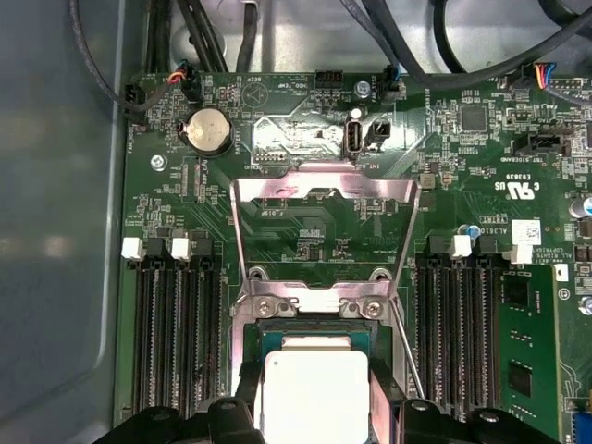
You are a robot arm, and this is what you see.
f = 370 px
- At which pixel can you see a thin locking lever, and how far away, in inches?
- column 410, row 357, 6 in
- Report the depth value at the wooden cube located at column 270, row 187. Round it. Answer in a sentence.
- I can't tell, because I don't see any wooden cube.
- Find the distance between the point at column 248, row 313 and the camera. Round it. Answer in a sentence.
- The camera sees the point at column 248, row 313 at a depth of 6 in.
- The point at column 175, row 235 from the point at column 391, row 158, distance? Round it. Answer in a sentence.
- The straight-line distance between the point at column 175, row 235 and the point at column 391, row 158 is 4 in.
